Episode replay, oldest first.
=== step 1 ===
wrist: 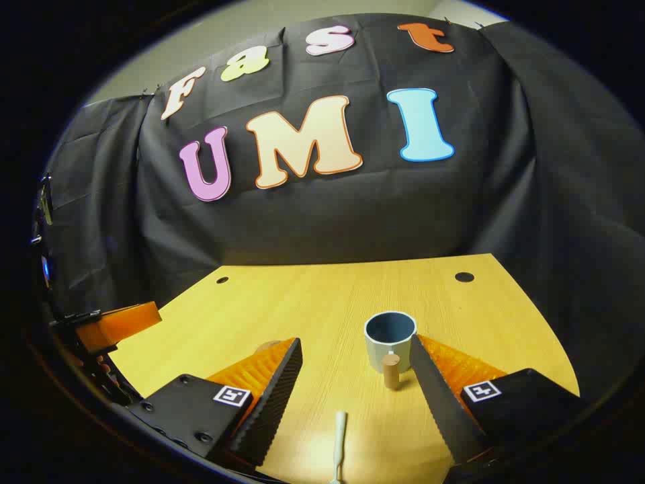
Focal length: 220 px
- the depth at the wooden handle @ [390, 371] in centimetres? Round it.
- 21cm
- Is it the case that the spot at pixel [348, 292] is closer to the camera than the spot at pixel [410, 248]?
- yes
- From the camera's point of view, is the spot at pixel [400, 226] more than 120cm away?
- no
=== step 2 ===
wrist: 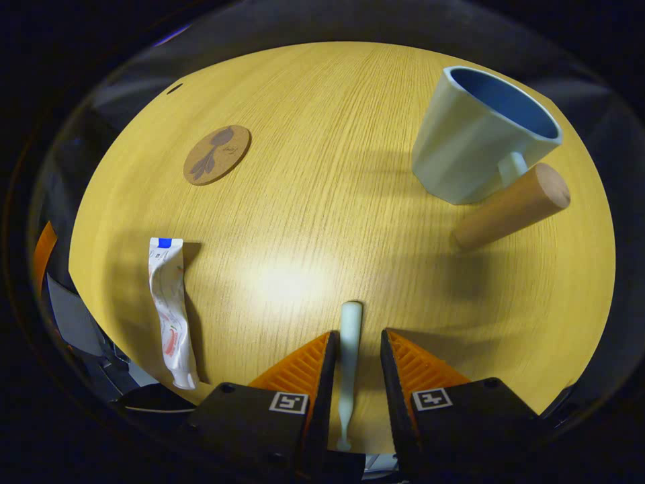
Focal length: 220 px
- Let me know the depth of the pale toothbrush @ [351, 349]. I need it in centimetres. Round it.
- 13cm
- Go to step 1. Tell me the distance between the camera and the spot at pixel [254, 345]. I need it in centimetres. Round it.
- 41cm
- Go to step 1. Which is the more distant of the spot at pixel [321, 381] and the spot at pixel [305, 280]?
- the spot at pixel [305, 280]
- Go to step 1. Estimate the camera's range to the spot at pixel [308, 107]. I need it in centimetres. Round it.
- 60cm
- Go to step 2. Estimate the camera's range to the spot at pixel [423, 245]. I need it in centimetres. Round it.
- 14cm
